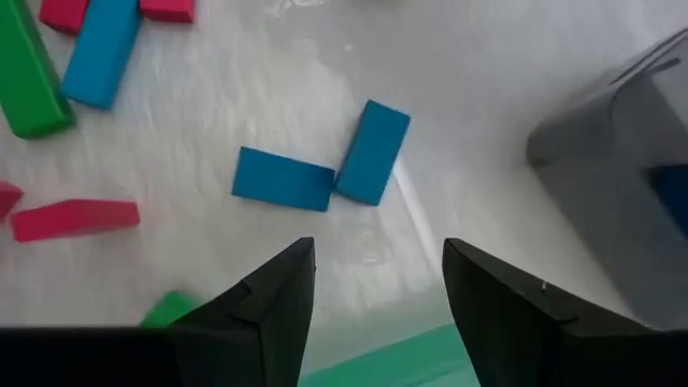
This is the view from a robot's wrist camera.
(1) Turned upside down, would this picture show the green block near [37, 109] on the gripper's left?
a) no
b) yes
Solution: a
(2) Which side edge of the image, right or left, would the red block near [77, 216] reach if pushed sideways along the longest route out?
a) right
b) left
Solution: a
